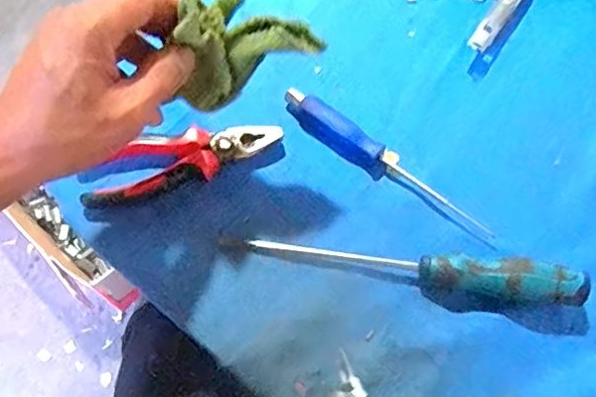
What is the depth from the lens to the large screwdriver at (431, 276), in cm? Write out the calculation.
Edges: (223, 246), (575, 271)
Physical size parallel to the image plane ~ 24.8 cm
Size in the image = sqrt((575 - 223)**2 + (271 - 246)**2) = 353 px
Focal length ~ 560 px
Distance from the camera = focal length * physical size / size in the image = 560 * 24.8 / 353 = 39.3 cm
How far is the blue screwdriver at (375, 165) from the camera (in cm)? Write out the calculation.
Edges: (285, 95), (491, 241)
Physical size parallel to the image plane ~ 19.6 cm
Size in the image = sqrt((491 - 285)**2 + (241 - 95)**2) = 252 px
Distance from the camera = focal length * physical size / size in the image = 560 * 19.6 / 252 = 43.6 cm
